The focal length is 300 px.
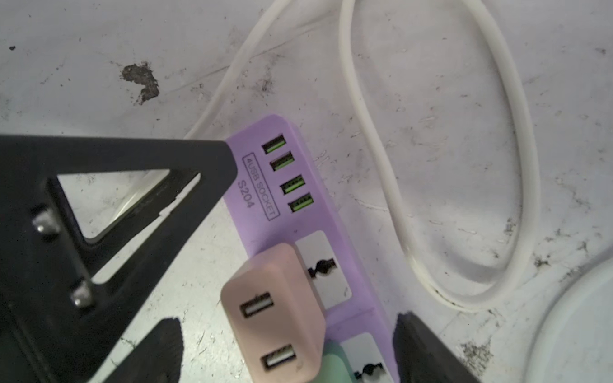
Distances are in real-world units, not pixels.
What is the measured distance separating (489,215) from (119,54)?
252 mm

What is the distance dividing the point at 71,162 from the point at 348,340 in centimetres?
13.6

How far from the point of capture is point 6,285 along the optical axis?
6.9cm

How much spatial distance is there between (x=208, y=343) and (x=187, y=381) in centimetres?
2.7

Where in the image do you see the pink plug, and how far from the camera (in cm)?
(272,318), 11.6 cm

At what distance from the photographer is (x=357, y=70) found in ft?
0.587

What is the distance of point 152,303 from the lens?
0.202 metres

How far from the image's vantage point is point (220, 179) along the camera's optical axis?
0.120 meters

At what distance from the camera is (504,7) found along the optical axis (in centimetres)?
16.8

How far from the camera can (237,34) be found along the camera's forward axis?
18.6 centimetres

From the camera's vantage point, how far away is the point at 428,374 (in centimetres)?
7.7

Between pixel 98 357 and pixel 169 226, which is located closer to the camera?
pixel 98 357

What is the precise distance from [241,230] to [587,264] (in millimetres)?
178

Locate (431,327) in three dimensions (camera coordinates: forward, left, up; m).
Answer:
(0.182, -0.068, -0.069)

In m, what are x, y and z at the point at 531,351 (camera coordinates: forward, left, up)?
(0.177, -0.115, -0.076)

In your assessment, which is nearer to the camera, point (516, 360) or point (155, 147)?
point (155, 147)

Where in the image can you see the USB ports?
(282,162)

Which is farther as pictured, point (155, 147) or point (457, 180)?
point (457, 180)

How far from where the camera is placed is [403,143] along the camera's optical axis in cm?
17.8
